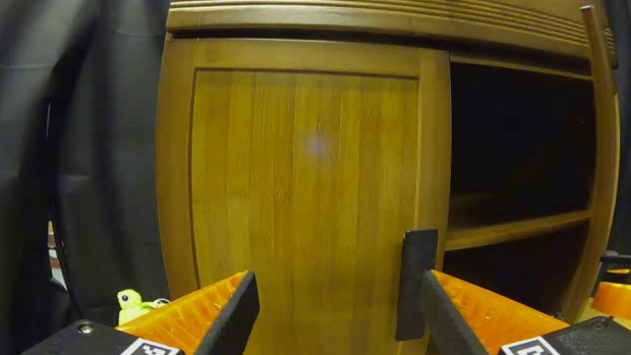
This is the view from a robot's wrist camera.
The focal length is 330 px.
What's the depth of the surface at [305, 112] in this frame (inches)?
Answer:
10.7 in
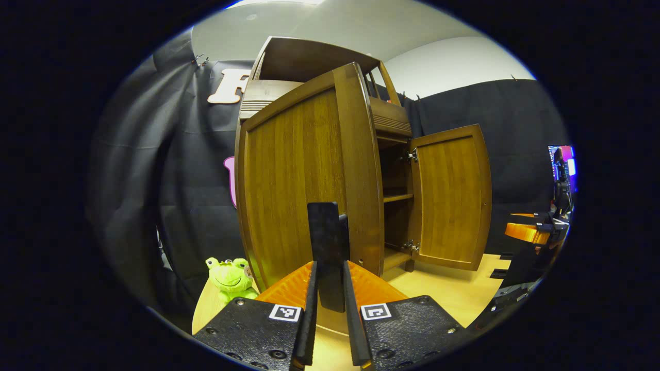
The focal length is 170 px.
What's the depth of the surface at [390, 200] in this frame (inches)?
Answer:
18.2 in
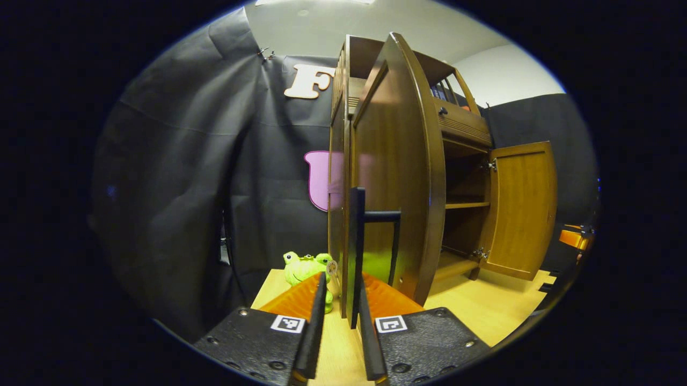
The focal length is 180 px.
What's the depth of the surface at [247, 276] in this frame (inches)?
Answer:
21.9 in
